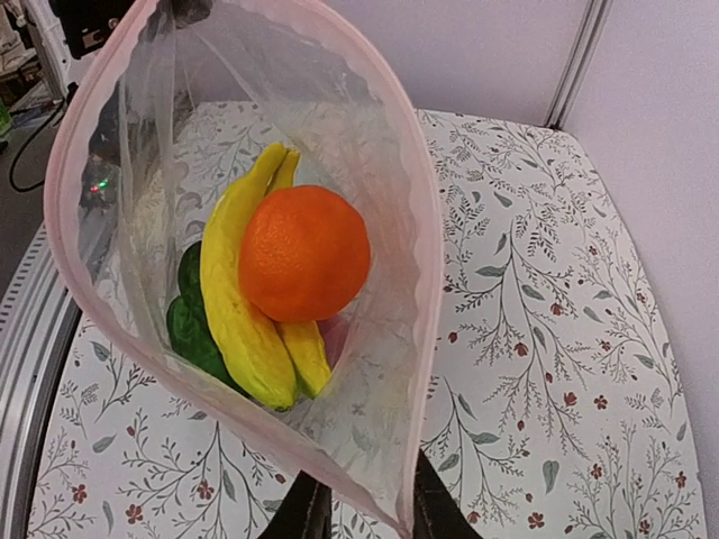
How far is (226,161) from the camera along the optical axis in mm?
501

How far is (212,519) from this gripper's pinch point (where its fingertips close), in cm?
25.4

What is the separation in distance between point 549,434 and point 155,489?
0.362 m

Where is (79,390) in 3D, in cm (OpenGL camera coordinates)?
(-28.6, -12.5, -30.1)

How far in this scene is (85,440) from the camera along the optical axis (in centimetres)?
27.3

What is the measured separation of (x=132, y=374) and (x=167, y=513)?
0.458 feet

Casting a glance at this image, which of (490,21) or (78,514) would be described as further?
(490,21)

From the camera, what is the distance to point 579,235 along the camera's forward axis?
0.465 m

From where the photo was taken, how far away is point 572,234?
0.466 metres

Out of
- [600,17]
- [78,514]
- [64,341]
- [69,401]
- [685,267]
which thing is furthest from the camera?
[600,17]

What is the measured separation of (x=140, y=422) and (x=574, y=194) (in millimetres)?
629

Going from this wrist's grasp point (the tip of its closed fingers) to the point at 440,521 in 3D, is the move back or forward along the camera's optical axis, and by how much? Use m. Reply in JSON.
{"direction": "back", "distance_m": 0.034}

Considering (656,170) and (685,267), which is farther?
(656,170)

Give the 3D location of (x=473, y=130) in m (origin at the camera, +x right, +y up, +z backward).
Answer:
(0.187, 0.226, -0.591)

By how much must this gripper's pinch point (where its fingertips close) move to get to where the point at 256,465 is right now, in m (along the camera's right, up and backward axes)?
(-0.089, -0.115, -0.192)

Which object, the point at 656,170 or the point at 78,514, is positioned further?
the point at 656,170

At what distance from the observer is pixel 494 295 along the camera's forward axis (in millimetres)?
400

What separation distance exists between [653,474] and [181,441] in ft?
1.535

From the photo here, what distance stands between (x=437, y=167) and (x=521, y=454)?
38.6 centimetres

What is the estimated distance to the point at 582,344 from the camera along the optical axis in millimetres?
368

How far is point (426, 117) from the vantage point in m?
0.605

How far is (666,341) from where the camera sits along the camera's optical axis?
1.214ft

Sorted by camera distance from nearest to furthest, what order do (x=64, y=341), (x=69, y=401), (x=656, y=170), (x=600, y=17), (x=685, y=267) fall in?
(x=69, y=401) → (x=64, y=341) → (x=685, y=267) → (x=656, y=170) → (x=600, y=17)

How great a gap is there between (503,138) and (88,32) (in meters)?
0.595

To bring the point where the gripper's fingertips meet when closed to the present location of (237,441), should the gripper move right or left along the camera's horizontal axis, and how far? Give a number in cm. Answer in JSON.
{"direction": "left", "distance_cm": 10.8}

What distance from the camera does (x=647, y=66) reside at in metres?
0.398

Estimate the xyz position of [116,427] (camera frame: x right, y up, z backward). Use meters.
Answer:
(-0.230, -0.150, -0.287)
